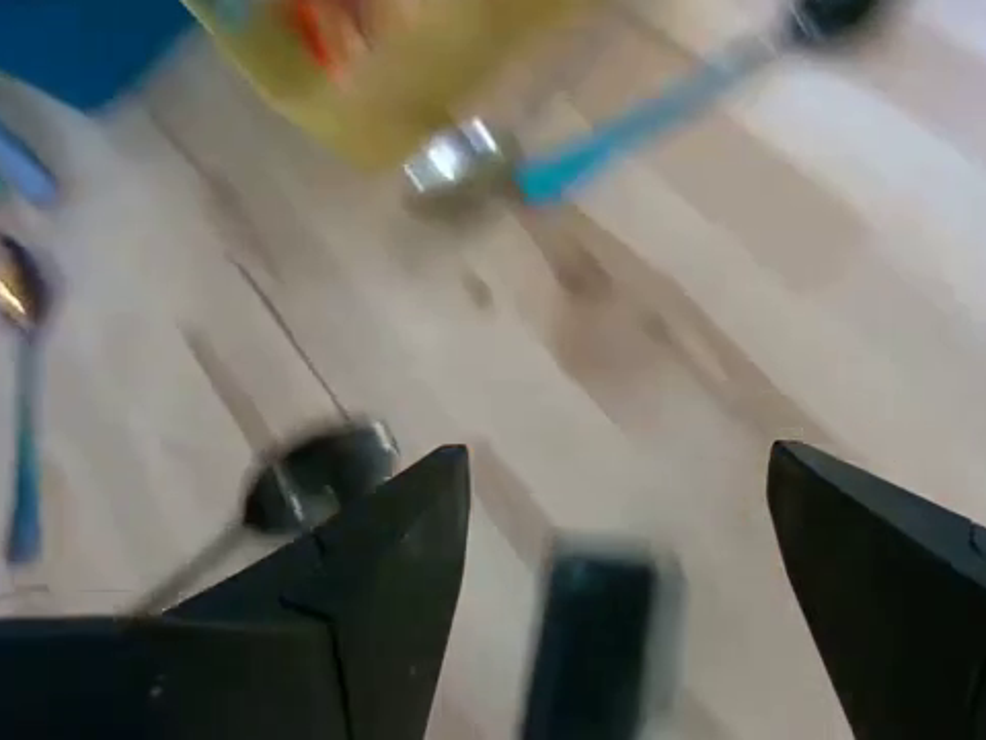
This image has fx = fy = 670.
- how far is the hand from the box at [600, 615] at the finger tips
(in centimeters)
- 8.1 cm.
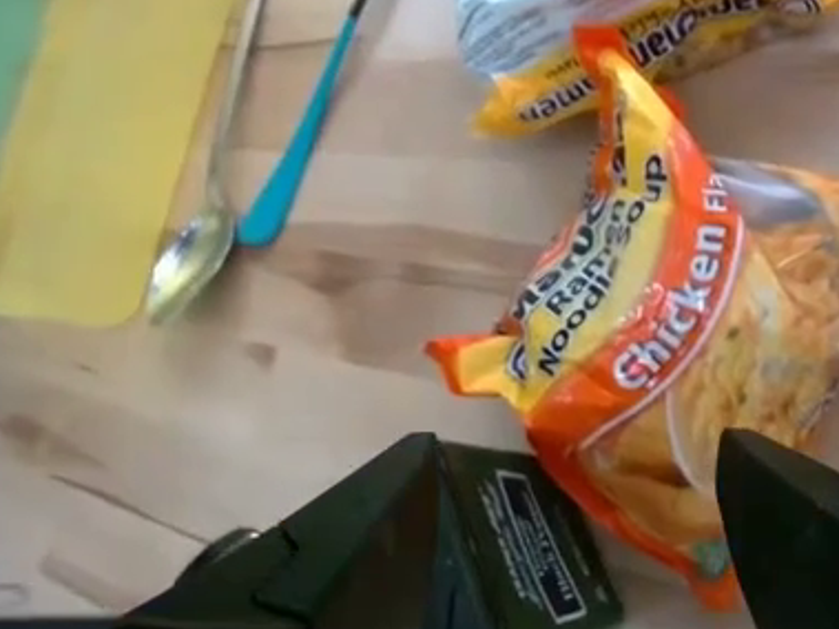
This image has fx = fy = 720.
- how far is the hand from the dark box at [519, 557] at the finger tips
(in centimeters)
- 8.4 cm.
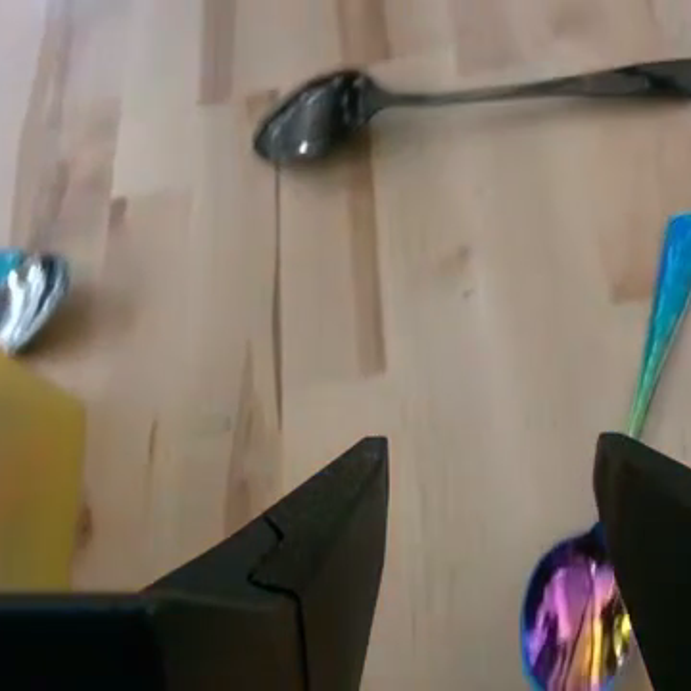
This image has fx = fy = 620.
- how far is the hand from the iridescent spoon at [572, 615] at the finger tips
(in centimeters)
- 9.9 cm.
